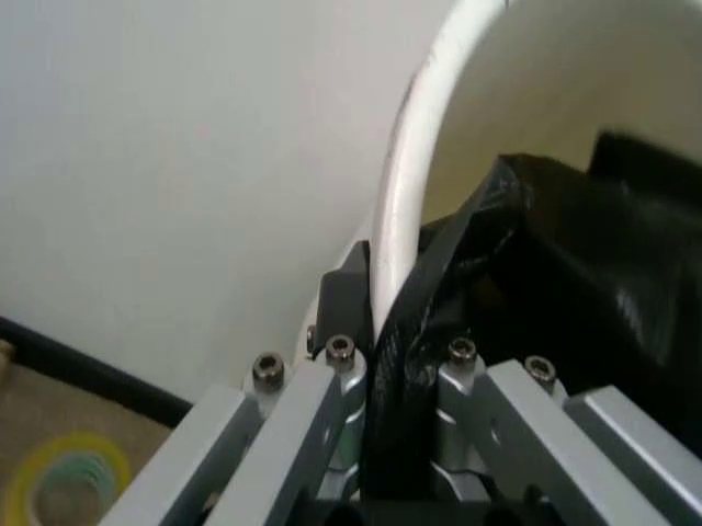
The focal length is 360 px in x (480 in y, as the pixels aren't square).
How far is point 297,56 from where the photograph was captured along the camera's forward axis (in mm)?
376

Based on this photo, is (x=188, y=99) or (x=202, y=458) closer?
(x=202, y=458)

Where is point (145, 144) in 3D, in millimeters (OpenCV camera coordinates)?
(-227, -102, 394)

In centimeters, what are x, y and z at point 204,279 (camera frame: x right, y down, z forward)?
(-19.1, 1.4, 47.2)

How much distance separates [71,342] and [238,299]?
0.775 ft

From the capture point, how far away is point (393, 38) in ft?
1.243

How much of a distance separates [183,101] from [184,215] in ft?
0.340

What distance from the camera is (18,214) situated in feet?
1.347

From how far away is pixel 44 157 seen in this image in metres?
0.389

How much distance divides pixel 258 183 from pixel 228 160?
0.039m

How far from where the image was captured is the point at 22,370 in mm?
473

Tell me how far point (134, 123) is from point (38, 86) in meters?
0.089

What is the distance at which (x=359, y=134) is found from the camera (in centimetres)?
41.6

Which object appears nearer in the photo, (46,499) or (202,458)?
(202,458)

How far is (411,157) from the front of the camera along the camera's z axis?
11.2 cm

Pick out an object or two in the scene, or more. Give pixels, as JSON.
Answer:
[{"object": "garbage bag", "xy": [439, 275]}]

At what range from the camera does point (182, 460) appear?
65 mm
